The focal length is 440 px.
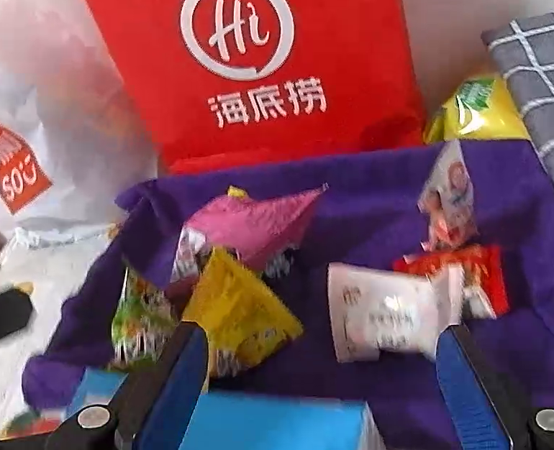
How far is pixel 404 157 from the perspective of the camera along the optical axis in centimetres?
31.8

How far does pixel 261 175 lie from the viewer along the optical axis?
0.363 metres

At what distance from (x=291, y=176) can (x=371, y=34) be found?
0.429ft

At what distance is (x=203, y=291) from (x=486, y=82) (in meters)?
0.276

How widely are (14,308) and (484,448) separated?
15.9cm

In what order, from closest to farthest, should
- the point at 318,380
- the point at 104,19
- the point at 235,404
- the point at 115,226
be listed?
the point at 235,404, the point at 318,380, the point at 104,19, the point at 115,226

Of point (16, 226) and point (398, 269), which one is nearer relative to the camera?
point (398, 269)

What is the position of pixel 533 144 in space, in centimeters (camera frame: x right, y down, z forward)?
(17.8, -5.7, 27.0)

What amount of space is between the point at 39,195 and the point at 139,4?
8.54 inches

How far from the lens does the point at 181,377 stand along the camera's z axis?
0.097 m

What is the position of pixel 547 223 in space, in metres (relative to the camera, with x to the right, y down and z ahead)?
(0.158, 0.000, 0.227)

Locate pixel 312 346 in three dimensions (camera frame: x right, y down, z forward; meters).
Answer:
(0.020, 0.072, 0.256)

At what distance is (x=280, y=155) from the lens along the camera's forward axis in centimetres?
35.9

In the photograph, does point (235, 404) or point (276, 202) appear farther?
point (276, 202)

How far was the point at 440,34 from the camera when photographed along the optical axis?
358mm

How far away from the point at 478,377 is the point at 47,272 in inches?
17.40

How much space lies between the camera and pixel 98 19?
30.4 centimetres

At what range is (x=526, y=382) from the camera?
179mm

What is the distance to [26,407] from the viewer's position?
0.930 ft

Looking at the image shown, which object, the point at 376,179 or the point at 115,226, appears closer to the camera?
the point at 376,179

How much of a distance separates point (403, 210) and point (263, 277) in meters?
0.114

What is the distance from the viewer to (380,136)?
327 millimetres

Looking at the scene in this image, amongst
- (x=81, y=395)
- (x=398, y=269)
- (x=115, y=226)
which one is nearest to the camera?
(x=81, y=395)
